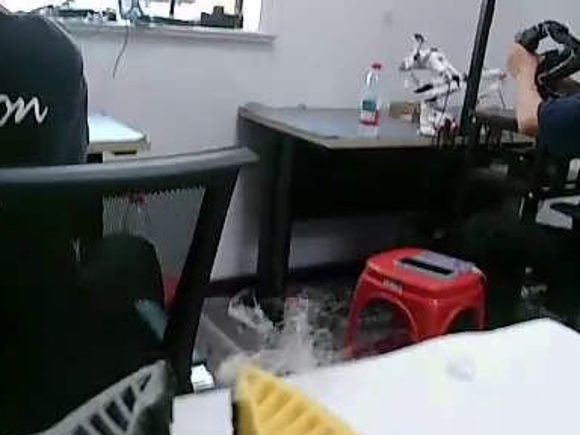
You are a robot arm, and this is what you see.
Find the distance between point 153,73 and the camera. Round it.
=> Looks like 2.0 m.
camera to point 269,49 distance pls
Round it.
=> That's 2.2 m.
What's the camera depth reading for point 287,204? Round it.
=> I'd say 2.2 m.
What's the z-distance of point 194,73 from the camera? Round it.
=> It's about 2.1 m away.
